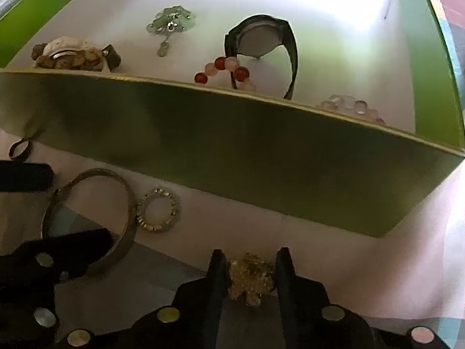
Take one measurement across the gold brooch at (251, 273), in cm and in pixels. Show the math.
True size ~ 2.2 cm
Edges: (251, 254), (251, 307)
Size in pixels = 307 - 254 = 53 px
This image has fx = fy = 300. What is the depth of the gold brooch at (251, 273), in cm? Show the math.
Distance from the camera = focal length * true size / size in pixels = 300 * 2.2 / 53 = 12.5 cm
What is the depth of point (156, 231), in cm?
13.4
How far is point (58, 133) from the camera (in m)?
0.138
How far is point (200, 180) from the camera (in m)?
0.132
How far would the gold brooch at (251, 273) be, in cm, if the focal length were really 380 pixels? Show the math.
Distance from the camera = focal length * true size / size in pixels = 380 * 2.2 / 53 = 15.8 cm
